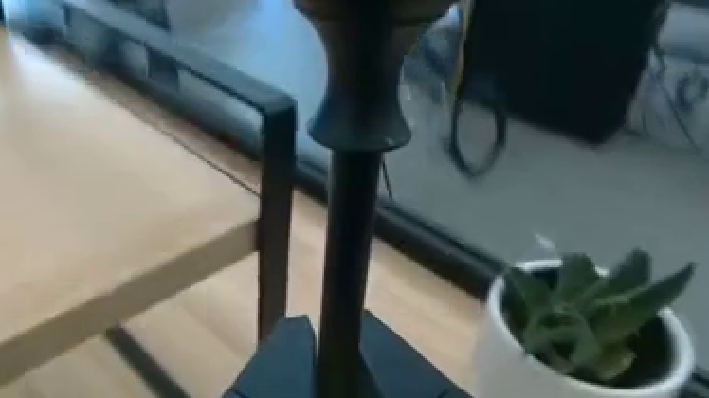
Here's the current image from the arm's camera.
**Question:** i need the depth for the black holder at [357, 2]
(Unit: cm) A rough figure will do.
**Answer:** 7cm

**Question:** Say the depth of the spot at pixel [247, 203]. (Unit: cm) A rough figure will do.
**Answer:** 17cm

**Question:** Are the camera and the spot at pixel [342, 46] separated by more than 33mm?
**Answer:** yes

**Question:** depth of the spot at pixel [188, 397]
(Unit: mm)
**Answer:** 291mm

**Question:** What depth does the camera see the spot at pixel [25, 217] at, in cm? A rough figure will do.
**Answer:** 16cm

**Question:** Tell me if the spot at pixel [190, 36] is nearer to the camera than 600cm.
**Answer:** yes

